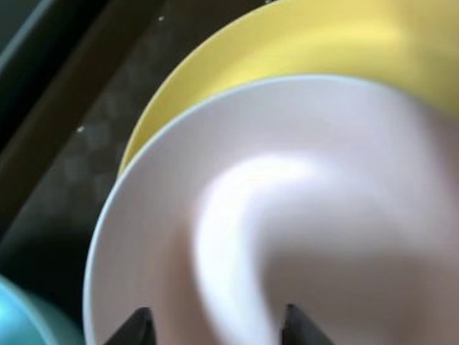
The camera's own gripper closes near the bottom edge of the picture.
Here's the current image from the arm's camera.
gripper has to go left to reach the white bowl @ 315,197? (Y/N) N.
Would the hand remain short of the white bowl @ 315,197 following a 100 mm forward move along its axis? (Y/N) N.
